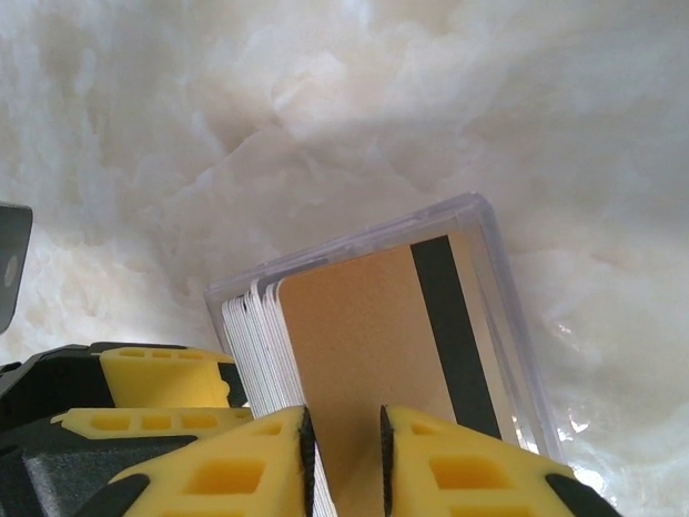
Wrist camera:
For my depth test, please say which of the surface at (555, 179) and the surface at (247, 56) is the farther object.
Answer: The surface at (247, 56)
For my depth test, please say which of the surface at (260, 356) and the surface at (99, 13) is the farther object.
Answer: The surface at (99, 13)
For my depth test, please say which of the surface at (21, 29) and the surface at (563, 360) is the farther object.
Answer: The surface at (21, 29)
Would you say the surface at (645, 495) lies more than 10 inches from where the camera is?
Answer: No
